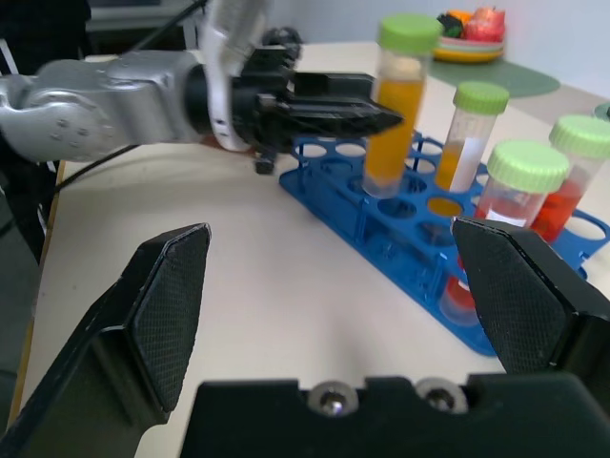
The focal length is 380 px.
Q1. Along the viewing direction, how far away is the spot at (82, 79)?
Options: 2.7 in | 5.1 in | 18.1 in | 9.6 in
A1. 9.6 in

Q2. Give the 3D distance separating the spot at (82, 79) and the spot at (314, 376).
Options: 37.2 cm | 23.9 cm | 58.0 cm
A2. 23.9 cm

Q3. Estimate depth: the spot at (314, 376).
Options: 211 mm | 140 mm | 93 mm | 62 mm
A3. 211 mm

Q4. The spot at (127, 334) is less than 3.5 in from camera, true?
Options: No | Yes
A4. Yes

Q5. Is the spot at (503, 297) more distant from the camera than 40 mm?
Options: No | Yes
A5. Yes

